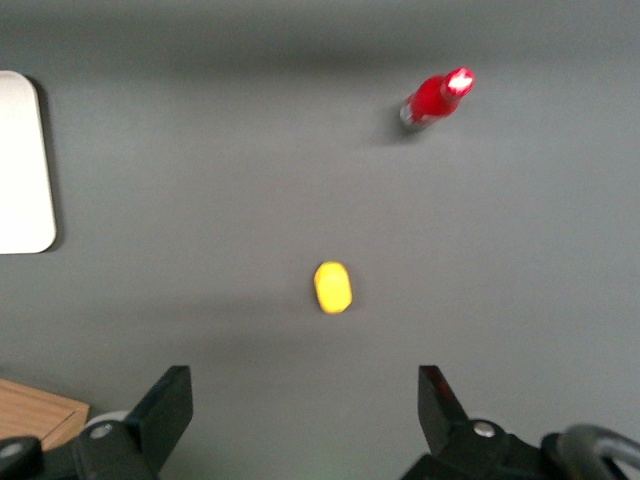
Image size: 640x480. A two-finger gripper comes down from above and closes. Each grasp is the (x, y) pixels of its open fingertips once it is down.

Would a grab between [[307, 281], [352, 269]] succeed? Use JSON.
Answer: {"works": true}

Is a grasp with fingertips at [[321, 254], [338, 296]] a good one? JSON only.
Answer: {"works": false, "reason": "finger_hits_object"}

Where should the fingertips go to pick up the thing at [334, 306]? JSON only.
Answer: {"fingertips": [[309, 289], [354, 280]]}

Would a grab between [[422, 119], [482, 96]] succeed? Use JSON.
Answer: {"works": false, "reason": "slips"}

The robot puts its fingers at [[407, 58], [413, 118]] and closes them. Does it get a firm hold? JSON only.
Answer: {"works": false, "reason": "misses"}

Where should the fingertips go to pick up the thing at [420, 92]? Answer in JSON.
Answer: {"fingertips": [[443, 58], [449, 120]]}

